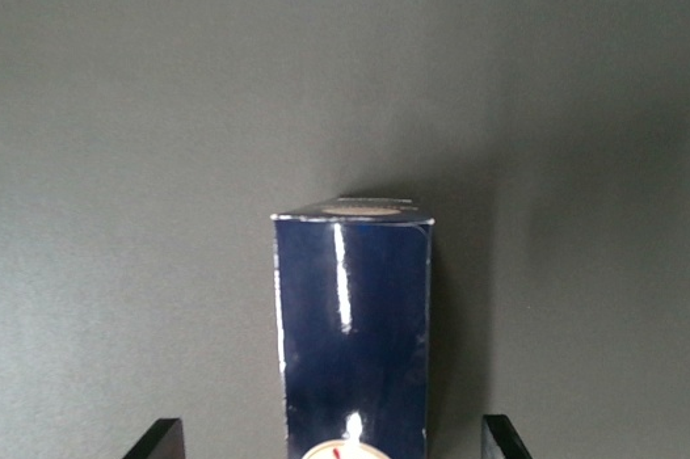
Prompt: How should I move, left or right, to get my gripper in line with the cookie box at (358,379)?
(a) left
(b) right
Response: (b) right

